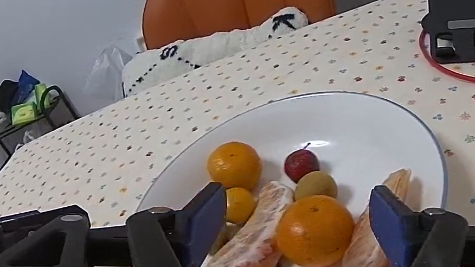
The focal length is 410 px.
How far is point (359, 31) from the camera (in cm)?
46.9
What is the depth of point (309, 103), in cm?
30.8
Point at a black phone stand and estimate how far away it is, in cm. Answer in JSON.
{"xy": [457, 8], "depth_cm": 36.0}
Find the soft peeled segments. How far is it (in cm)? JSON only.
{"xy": [249, 233], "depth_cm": 23.7}
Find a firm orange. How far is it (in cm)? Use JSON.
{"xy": [314, 230], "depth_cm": 20.2}
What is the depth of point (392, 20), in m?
0.469
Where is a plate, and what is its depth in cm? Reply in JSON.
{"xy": [392, 116], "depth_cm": 26.3}
